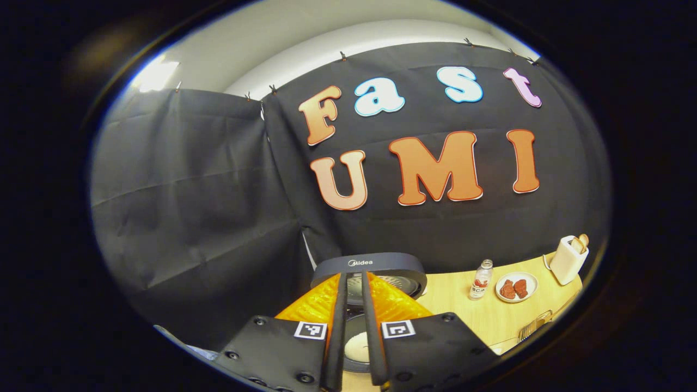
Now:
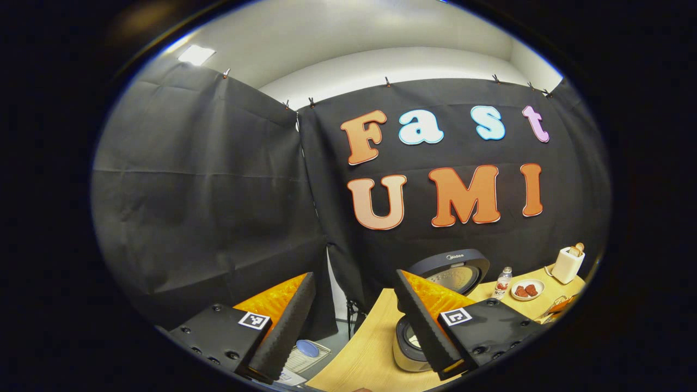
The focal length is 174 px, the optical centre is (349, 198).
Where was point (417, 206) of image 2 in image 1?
[381, 182]
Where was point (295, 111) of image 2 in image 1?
[260, 100]
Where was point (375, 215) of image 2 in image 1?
[340, 195]
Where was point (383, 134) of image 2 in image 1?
[339, 109]
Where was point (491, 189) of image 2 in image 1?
[469, 160]
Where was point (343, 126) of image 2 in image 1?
[300, 107]
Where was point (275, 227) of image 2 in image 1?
[241, 217]
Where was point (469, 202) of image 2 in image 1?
[441, 176]
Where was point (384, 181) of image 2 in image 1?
[343, 158]
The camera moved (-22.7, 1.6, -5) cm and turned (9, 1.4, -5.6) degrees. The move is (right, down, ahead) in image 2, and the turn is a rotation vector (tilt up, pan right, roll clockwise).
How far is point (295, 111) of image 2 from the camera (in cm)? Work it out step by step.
Same point in image 1: (260, 100)
Lens distortion: too large to triangulate
Depth by eye ~ 117.5 cm
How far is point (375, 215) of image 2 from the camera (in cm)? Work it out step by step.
Same point in image 1: (340, 195)
Lens distortion: small
Corrected for the turn = (340, 195) rotated by (-9, -1.4, 5.6) degrees = (335, 221)
Shift in x = 335 - 375 = -40 px
Pixels from centre = 335 - 349 = -14 px
Depth = (focal length * move right - pixels from centre * move ahead) / shift = (174 * (-22.7) - (-14) * (-5)) / (-40) = (-3949.8 - 70) / (-40) = -4019.8 / (-40) = 100.5 cm
